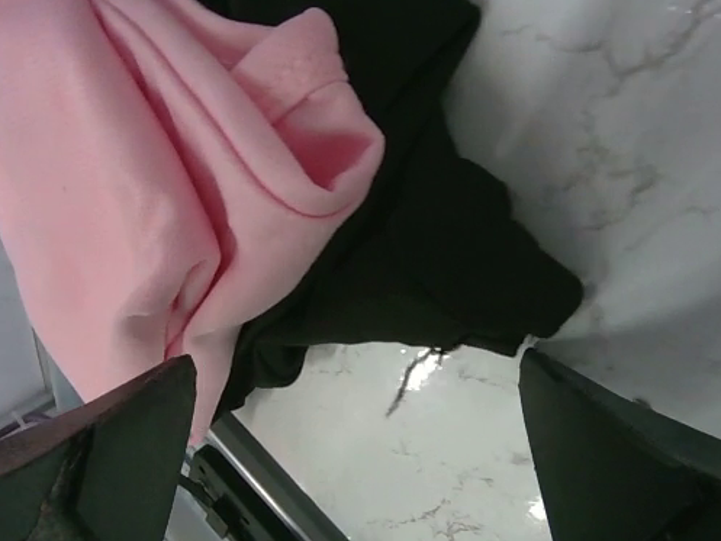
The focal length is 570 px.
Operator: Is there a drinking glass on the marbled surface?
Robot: No, there isn't one.
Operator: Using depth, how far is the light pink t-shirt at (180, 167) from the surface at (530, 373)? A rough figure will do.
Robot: 10 cm
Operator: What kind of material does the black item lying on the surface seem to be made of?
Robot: Fabric
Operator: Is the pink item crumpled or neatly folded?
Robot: Crumpled
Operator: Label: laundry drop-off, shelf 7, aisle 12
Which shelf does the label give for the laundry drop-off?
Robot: The label gives shelf 7.
